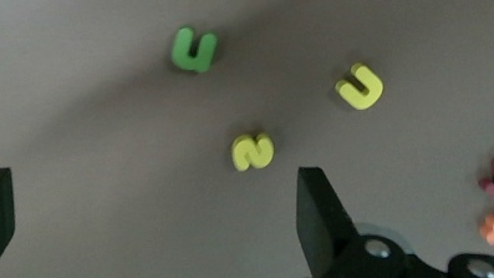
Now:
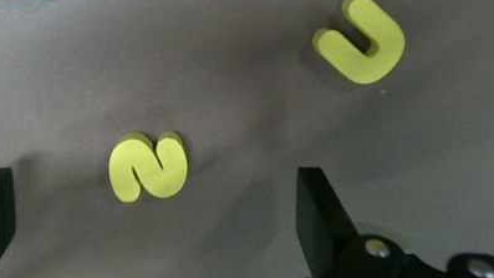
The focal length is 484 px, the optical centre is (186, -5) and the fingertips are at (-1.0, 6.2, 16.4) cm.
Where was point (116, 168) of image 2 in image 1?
[236, 154]
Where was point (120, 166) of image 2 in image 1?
[239, 153]
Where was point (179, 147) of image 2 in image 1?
[269, 143]
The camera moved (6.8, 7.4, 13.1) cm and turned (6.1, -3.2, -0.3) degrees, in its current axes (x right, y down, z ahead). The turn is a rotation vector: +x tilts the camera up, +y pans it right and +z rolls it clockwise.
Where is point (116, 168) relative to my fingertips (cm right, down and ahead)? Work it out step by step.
Same point in image 1: (236, 154)
Lens distortion: small
With the camera's turn undone = (236, 154) rotated by (-6.1, 3.2, 0.3) degrees = (265, 215)
Parallax in x = 265 - 116 = 149 px
Pixels from centre = 265 - 186 = 79 px
Depth = (focal length * move right - pixels from centre * move ahead) / parallax = (484 * 6.8 - 79 * 13.1) / 149 = (3291.2 - 1034.9) / 149 = 2256.3 / 149 = 15.1 cm
Right of the camera = (x - centre x) * depth / focal length = (116 - 186) * 15.1 / 484 = -2.2 cm
Down from the camera = (y - centre y) * depth / focal length = (168 - (-5)) * 15.1 / 484 = 5.4 cm
Offset = (right, down, depth) - fingertips = (-2.2, 5.4, 15.1) - (-1.0, 6.2, 16.4) = (-1.2, -0.8, -1.3) cm
Between the fingers? yes
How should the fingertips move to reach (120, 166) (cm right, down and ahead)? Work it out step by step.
Same point in image 1: (239, 153)
Lens distortion: small
With the camera's turn undone = (239, 153) rotated by (-6.1, 3.2, 0.3) degrees = (268, 214)
Parallax in x = 268 - 120 = 148 px
Pixels from centre = 268 - 186 = 82 px
Depth = (focal length * move right - pixels from centre * move ahead) / parallax = (484 * 6.8 - 82 * 13.1) / 148 = (3291.2 - 1074.2) / 148 = 2217 / 148 = 15.0 cm
Right of the camera = (x - centre x) * depth / focal length = (120 - 186) * 15.0 / 484 = -2.0 cm
Down from the camera = (y - centre y) * depth / focal length = (166 - (-5)) * 15.0 / 484 = 5.3 cm
Offset = (right, down, depth) - fingertips = (-2.0, 5.3, 15.0) - (-1.0, 6.2, 16.4) = (-1.0, -0.9, -1.4) cm
Between the fingers? maybe
